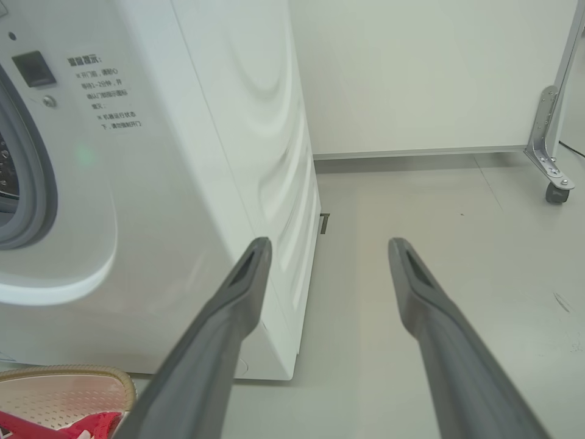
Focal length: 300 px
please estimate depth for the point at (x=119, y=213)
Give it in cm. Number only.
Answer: 26.1
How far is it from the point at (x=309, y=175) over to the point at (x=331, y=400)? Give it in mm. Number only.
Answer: 442
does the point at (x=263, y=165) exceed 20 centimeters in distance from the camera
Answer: yes
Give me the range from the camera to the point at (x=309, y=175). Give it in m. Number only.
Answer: 0.665
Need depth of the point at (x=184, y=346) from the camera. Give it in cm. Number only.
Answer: 6.9
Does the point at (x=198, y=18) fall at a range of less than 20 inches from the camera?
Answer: yes
